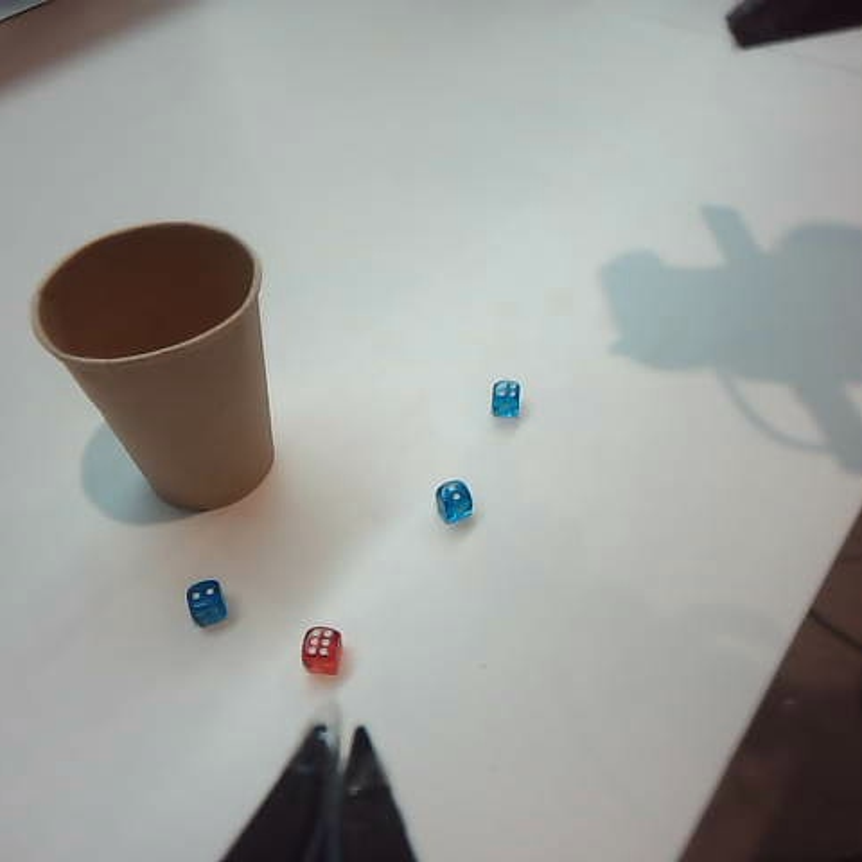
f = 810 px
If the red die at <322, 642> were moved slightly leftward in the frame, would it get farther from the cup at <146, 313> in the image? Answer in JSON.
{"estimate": "no"}
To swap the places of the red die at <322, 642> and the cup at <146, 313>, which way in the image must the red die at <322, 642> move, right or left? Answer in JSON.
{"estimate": "left"}
